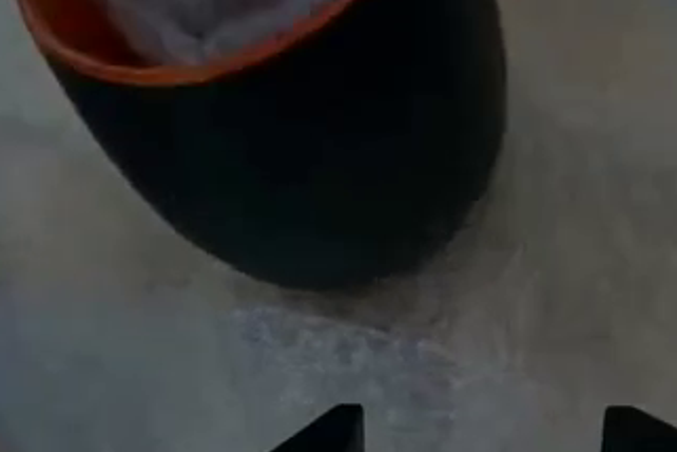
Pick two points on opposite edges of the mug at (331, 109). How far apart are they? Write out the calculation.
Actual size ≈ 10.7 cm
Endpoints: (76, 109), (505, 109)
Size in the image = 505 - 76 = 429 px
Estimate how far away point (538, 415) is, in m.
0.194
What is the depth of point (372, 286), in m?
0.220
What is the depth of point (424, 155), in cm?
17.2
